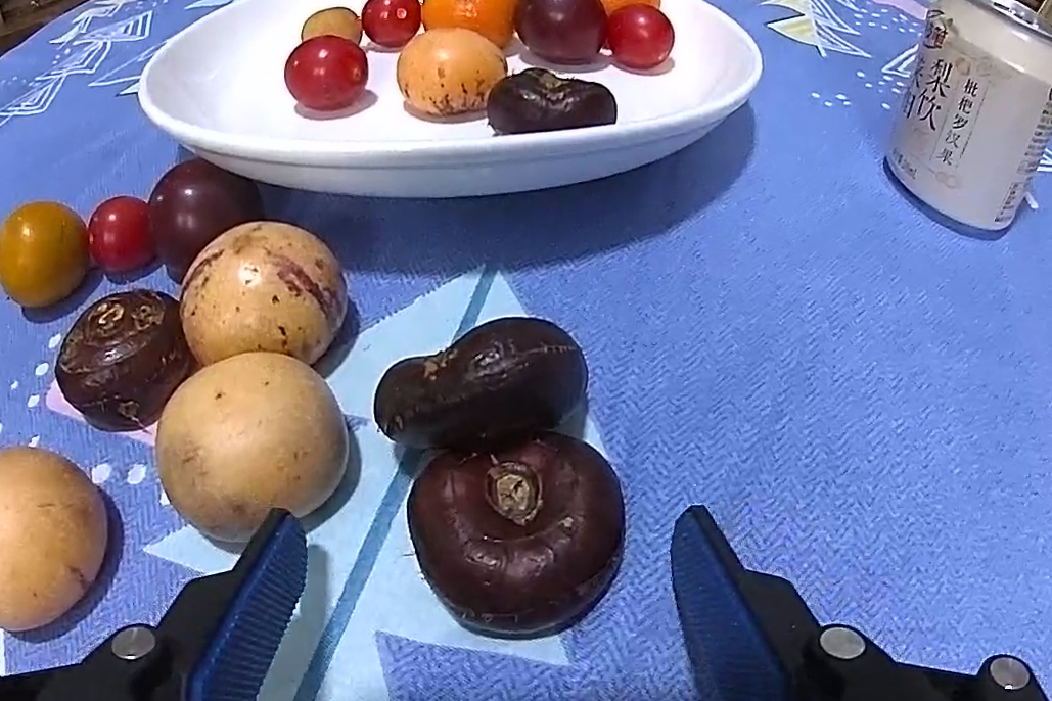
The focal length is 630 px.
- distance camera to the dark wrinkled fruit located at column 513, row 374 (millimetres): 117
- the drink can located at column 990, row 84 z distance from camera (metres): 0.152
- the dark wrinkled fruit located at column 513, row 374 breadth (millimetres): 22
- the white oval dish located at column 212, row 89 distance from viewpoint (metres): 0.242
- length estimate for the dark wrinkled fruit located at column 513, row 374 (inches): 1.7
